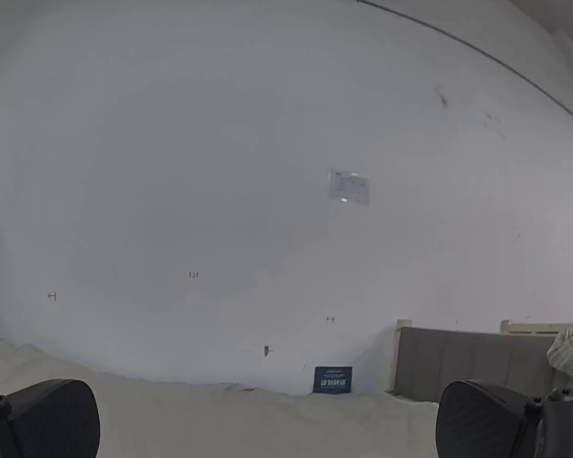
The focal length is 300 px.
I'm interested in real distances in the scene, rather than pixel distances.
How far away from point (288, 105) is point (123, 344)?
1.386 m

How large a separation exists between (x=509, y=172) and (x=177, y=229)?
222.7cm

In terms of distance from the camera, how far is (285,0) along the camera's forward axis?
1762mm

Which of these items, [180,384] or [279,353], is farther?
[279,353]

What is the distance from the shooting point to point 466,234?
1.569 meters

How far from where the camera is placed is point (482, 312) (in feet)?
4.825

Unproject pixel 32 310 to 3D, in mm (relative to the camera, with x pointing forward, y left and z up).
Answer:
(990, 1127, -362)

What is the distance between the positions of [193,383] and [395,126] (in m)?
1.692

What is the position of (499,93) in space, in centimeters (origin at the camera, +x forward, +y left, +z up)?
(207.1, -189.0, 118.9)

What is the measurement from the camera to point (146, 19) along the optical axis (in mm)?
1469

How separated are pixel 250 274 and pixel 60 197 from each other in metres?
0.964

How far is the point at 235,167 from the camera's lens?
4.448 feet

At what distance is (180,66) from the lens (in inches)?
56.18

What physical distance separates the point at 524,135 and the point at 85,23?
11.368 feet

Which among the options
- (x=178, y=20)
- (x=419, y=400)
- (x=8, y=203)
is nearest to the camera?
(x=419, y=400)

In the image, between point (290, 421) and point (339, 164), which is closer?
point (290, 421)

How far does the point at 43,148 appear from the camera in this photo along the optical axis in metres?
1.163

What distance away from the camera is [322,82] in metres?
1.598

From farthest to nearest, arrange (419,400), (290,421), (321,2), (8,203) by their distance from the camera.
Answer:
1. (321,2)
2. (8,203)
3. (419,400)
4. (290,421)

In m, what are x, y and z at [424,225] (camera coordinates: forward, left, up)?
(1.509, -0.737, 0.022)

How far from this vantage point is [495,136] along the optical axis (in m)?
1.875

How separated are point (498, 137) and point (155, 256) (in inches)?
95.68

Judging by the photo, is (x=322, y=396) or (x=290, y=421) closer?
(x=290, y=421)
